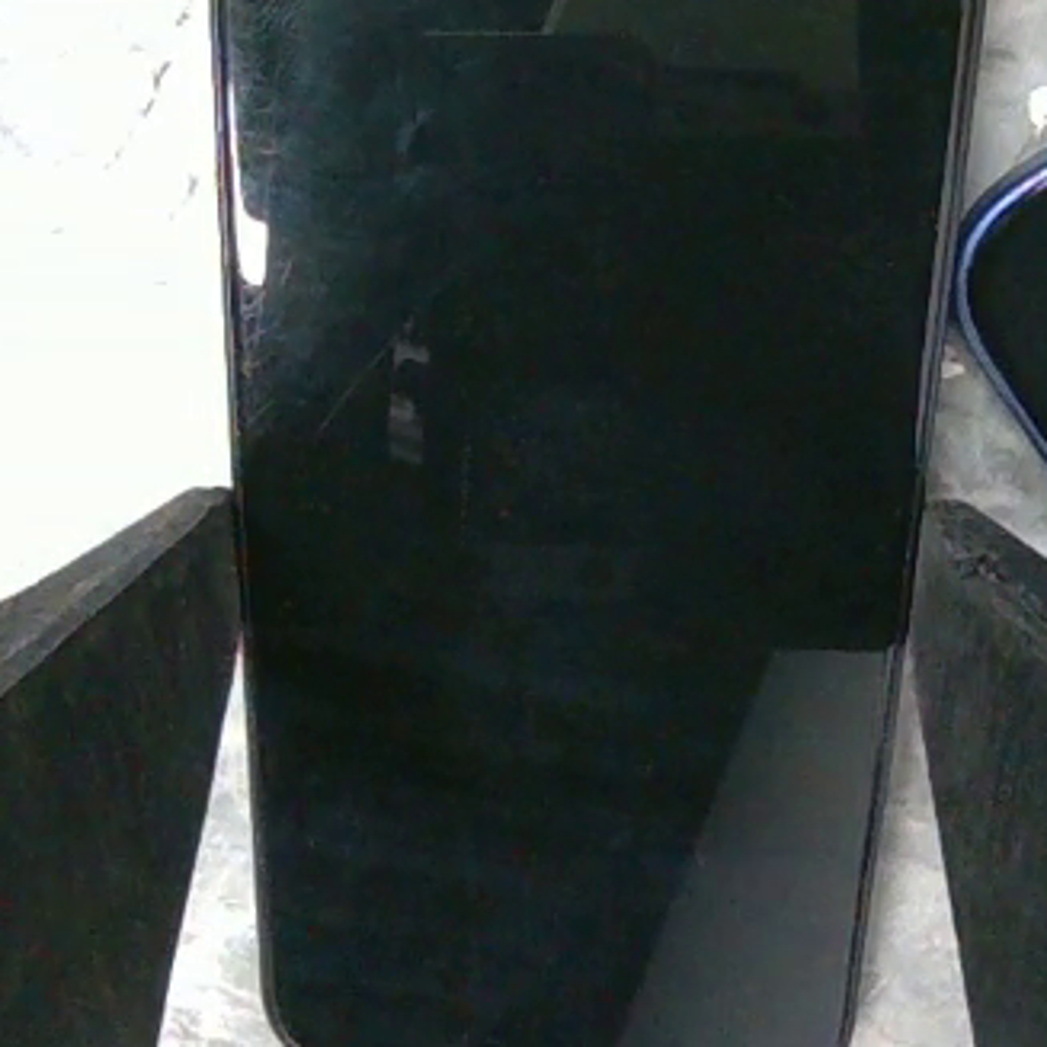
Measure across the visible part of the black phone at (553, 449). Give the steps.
Real span ~ 7.0 cm
Edge pixels: (236, 433), (921, 469)
Span in pixels = sqrt((921 - 236)**2 + (469 - 433)**2) = 686 px
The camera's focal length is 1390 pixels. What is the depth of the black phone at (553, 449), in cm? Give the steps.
Depth = focal length * real span / span in pixels = 1390 * 7.0 / 686 = 14.2 cm
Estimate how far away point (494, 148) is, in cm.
13.1
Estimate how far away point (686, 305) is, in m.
0.136
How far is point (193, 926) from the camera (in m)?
0.182
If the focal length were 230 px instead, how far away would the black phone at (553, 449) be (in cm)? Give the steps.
Depth = focal length * real span / span in pixels = 230 * 7.0 / 686 = 2.3 cm
